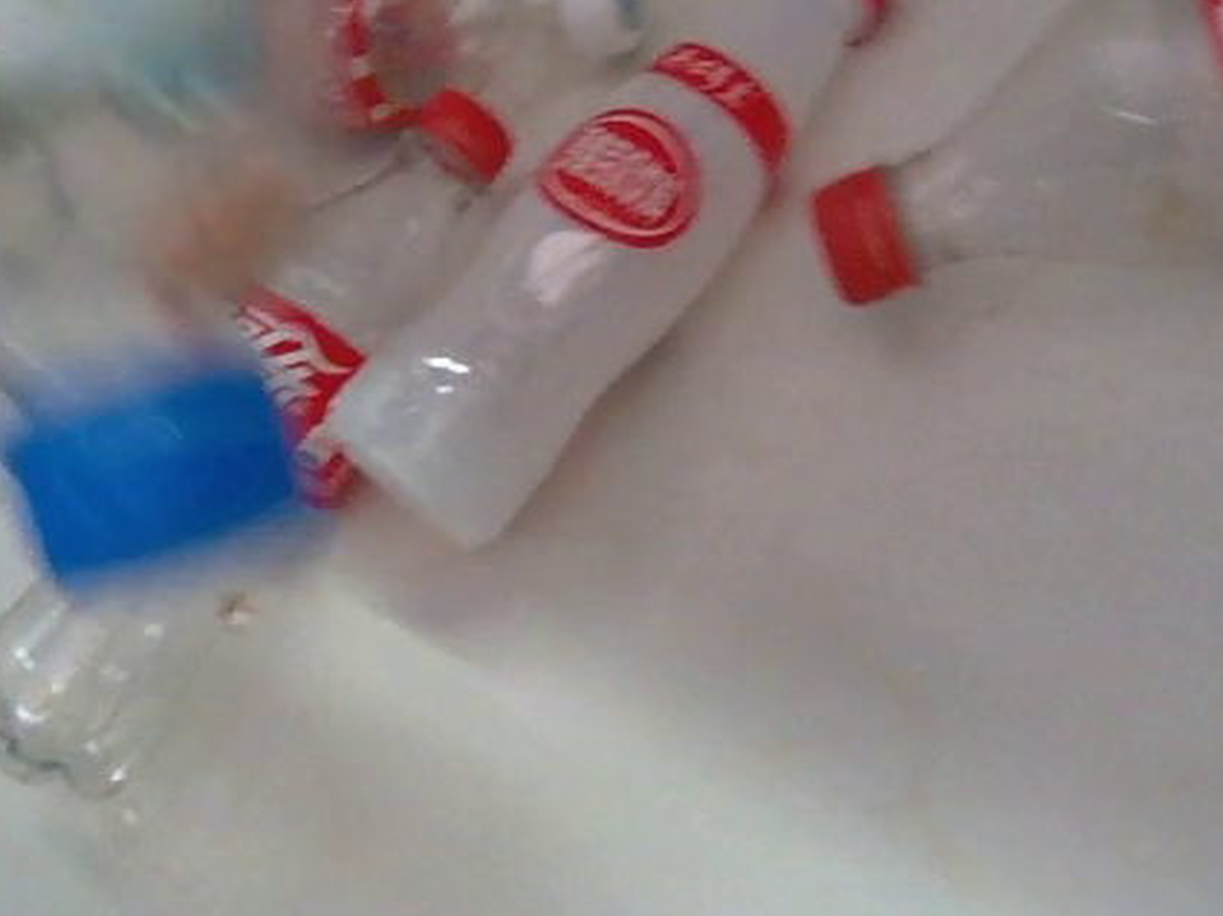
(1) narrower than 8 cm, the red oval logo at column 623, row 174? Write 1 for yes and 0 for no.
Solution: 1
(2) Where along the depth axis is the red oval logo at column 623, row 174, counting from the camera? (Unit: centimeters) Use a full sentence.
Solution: The red oval logo at column 623, row 174 has a depth from the camera of 28.4 cm.
